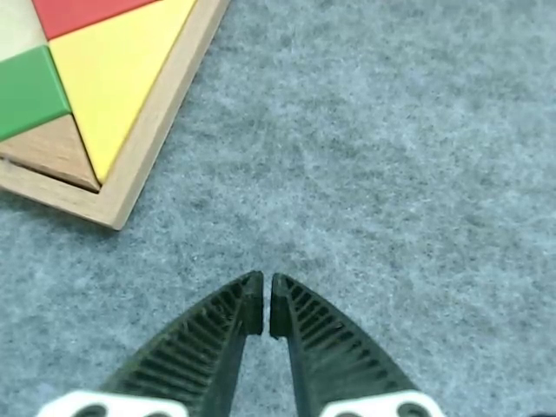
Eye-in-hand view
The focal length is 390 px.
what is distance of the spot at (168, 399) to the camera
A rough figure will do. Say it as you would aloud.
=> seventy-eight millimetres
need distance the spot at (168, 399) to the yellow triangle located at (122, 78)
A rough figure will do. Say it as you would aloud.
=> one hundred twenty-six millimetres
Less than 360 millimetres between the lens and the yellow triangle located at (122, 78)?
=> yes
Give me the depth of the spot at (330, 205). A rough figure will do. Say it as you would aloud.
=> one hundred fifty-two millimetres
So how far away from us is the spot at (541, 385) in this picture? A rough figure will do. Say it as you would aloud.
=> one hundred thirty-four millimetres
